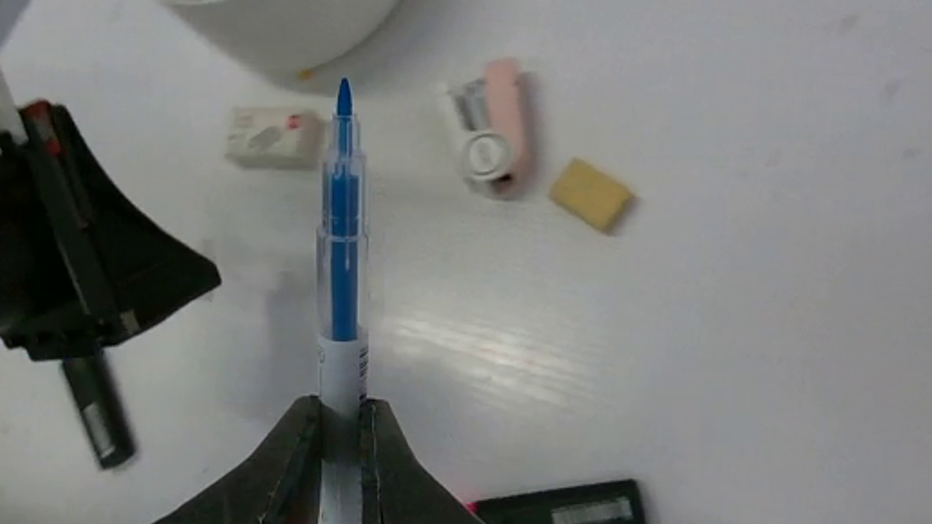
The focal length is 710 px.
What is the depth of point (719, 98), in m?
0.326
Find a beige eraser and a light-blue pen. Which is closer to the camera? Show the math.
Beige eraser: pixel (584, 192), depth: about 33.3 cm
Light-blue pen: pixel (344, 176), depth: about 12.4 cm
Comparison: 12.4 < 33.3
Closer to the camera: light-blue pen
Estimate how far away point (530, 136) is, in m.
0.359
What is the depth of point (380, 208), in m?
0.386
